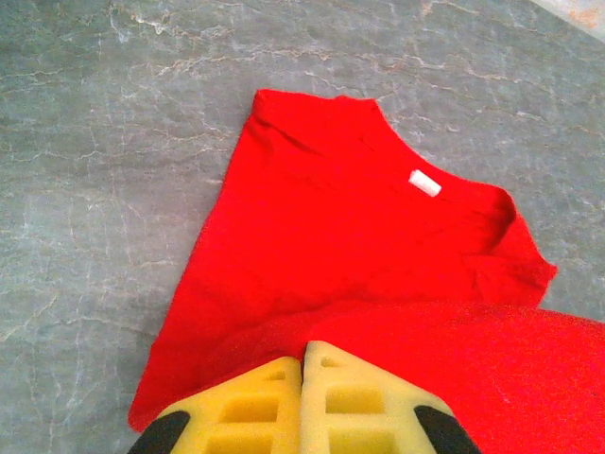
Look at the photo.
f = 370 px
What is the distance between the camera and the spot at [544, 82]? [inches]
about 15.4 in

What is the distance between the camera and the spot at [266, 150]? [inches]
about 10.1 in

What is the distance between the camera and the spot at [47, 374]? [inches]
about 7.8 in

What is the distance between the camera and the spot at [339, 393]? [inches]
about 2.8 in

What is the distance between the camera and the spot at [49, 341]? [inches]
about 7.9 in

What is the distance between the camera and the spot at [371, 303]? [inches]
about 10.4 in

